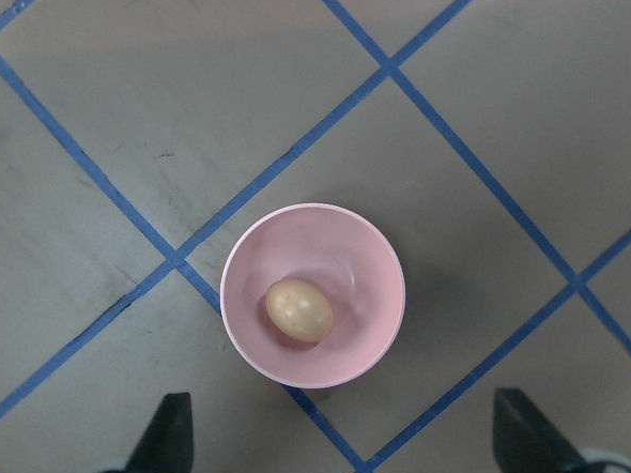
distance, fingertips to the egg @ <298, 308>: 203 mm
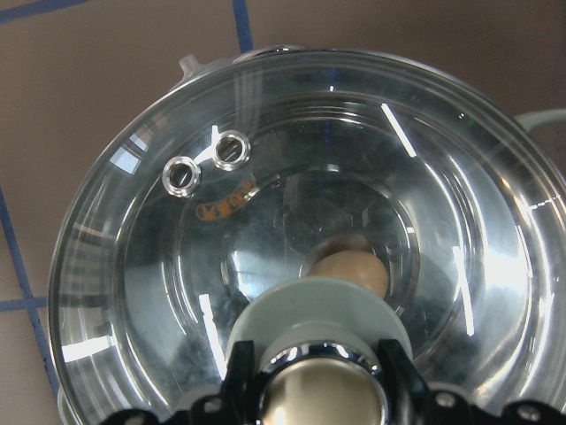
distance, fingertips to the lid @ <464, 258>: 117 mm
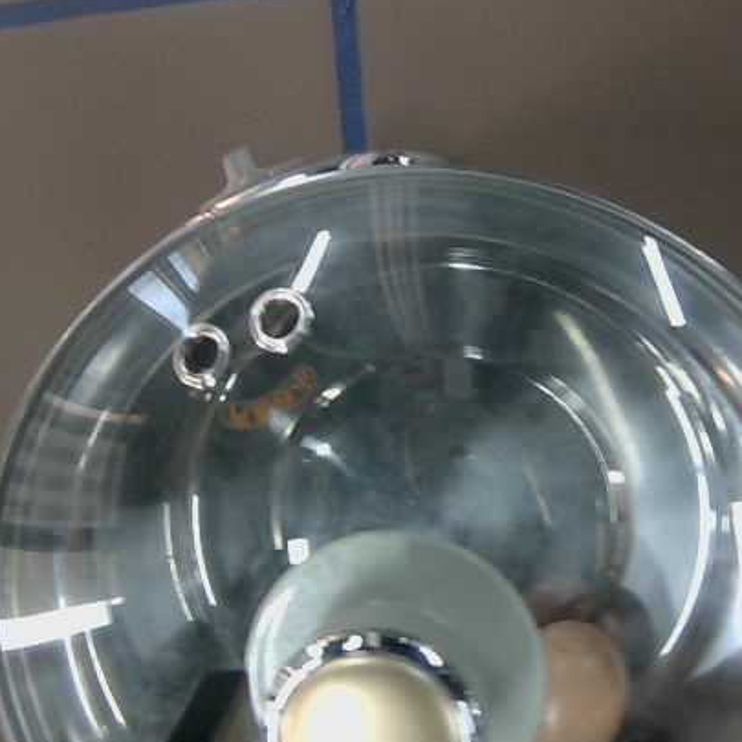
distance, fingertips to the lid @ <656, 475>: 122 mm
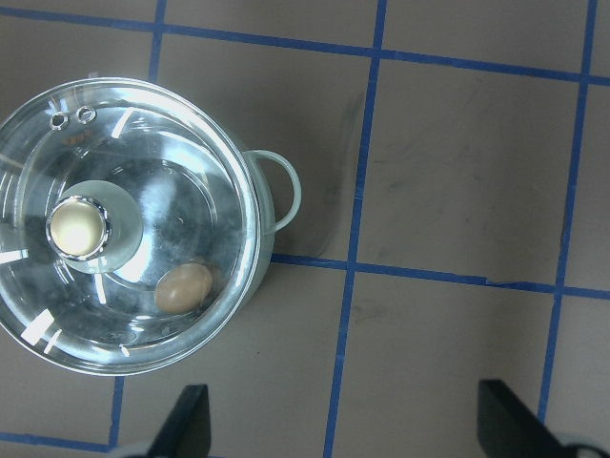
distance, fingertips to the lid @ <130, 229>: 223 mm
